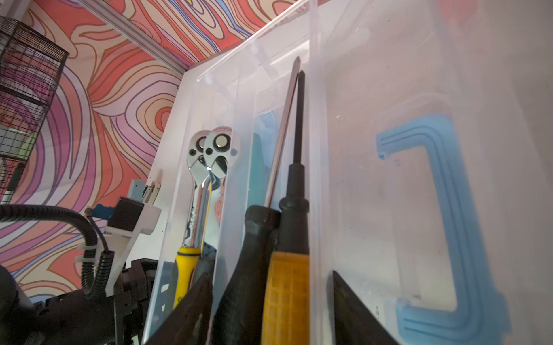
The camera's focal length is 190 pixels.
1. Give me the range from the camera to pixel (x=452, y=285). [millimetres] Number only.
157
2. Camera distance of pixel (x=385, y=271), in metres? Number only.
0.186
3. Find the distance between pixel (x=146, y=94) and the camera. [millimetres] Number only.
676
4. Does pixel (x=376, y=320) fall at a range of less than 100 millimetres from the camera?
Yes.
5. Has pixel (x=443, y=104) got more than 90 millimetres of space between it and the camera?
Yes.
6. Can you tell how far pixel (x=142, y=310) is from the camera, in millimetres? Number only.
200
